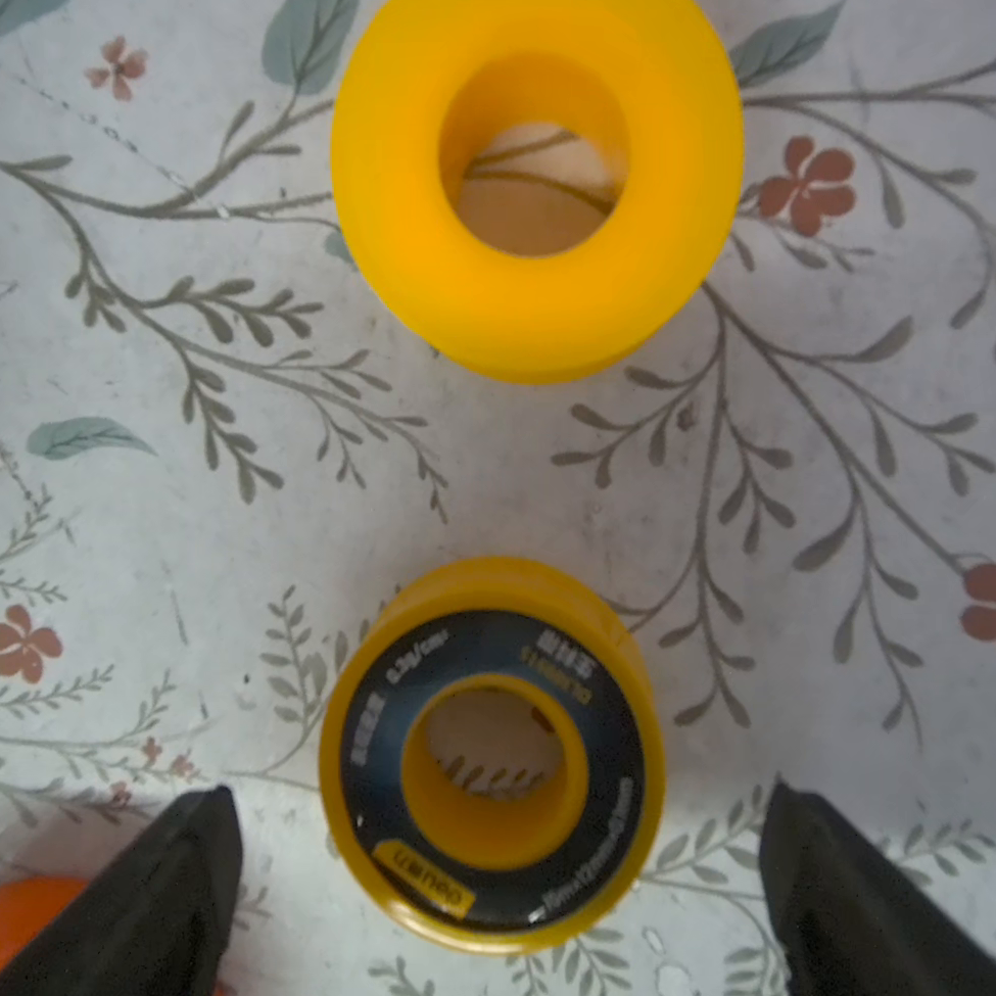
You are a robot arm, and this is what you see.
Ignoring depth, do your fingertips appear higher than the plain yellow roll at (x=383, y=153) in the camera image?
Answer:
no
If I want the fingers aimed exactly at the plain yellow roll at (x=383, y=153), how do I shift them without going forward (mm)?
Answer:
left: 17 millimeters, up: 79 millimeters
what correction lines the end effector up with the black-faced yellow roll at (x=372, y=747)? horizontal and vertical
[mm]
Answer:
left: 20 millimeters, up: 1 millimeter
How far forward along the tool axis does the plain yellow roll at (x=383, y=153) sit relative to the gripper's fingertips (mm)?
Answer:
approx. 42 millimeters
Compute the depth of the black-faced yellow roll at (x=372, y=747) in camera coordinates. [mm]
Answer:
approx. 107 millimeters
